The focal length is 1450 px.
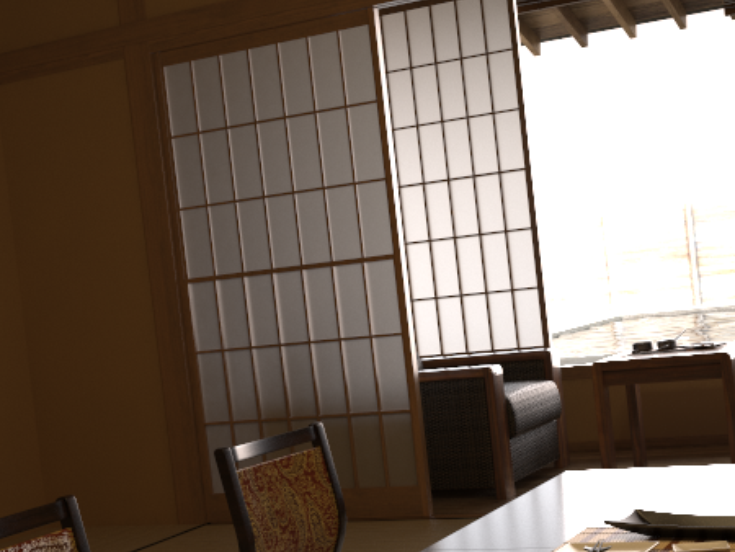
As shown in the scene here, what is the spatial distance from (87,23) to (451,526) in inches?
101

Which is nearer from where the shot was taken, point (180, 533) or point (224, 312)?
point (180, 533)

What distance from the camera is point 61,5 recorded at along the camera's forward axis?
19.9 ft

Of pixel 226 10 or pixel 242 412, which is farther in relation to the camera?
pixel 242 412

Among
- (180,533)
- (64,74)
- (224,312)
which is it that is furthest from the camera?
(224,312)

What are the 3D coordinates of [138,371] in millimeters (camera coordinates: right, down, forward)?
(-958, 399, 5993)

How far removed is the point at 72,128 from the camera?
6073 millimetres

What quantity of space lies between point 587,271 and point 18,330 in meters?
7.82

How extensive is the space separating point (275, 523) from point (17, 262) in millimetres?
2893

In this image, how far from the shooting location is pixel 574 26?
8410 mm

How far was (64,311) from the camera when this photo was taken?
614cm

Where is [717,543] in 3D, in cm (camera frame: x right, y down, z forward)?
(65, 50, 271)

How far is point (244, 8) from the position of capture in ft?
18.7

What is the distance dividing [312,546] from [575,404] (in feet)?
10.7

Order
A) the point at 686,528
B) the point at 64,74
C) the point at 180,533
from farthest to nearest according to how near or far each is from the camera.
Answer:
1. the point at 64,74
2. the point at 180,533
3. the point at 686,528

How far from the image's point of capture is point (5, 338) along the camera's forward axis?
6111 mm

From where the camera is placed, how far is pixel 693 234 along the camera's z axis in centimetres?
1277

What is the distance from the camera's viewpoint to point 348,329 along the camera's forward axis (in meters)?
9.17

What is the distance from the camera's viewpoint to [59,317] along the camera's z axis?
242 inches

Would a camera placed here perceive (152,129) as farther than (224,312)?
No

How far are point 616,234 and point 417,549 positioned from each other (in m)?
8.55

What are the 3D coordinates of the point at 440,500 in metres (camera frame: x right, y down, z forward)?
(0.29, 0.91, 5.86)

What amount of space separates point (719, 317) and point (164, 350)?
5.97 meters
